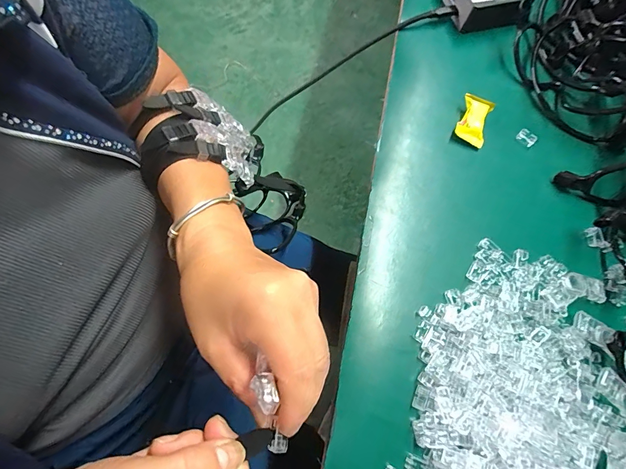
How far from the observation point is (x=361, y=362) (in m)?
0.272

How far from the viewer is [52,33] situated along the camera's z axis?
7.45 inches

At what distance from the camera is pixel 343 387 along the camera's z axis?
26.5cm

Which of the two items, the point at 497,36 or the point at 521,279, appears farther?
the point at 497,36

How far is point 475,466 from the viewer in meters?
0.241

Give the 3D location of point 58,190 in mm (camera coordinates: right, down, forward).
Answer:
(-155, -26, 213)

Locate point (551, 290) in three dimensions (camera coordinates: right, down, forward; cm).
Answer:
(19.9, 4.7, 29.5)

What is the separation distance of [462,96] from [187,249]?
1.010ft

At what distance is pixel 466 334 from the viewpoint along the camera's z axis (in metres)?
0.272

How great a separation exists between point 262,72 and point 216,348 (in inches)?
47.39

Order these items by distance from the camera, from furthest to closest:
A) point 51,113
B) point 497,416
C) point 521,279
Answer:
1. point 521,279
2. point 497,416
3. point 51,113

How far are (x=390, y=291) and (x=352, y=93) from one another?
1.043 meters

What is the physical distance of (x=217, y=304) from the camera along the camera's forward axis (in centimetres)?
18.4

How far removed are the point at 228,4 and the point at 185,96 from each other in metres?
1.291

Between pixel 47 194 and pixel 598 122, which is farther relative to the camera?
pixel 598 122

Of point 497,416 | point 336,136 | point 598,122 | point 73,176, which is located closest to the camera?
point 73,176

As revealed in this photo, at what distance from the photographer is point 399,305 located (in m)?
0.289

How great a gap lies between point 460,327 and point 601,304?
135 millimetres

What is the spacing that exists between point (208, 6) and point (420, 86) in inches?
49.93

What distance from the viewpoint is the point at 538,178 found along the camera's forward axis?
0.342 meters

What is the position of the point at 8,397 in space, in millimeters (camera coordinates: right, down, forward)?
(-185, 99, 213)

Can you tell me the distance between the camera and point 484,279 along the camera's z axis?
0.977ft

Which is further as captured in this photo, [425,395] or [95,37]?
[425,395]
